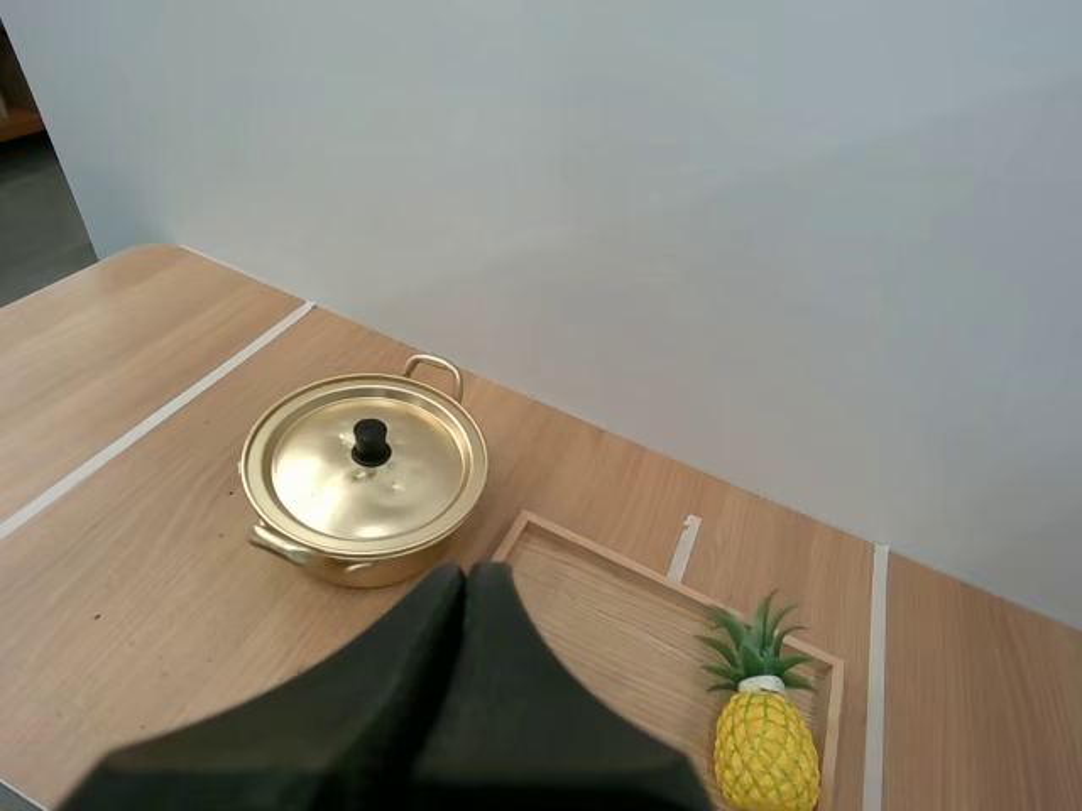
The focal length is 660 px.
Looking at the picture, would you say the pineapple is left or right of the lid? Right.
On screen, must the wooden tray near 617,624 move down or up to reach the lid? Up.
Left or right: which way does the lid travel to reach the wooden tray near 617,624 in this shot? Right.
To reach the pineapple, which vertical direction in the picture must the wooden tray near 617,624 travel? Down.
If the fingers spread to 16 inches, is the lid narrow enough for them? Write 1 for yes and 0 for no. 1
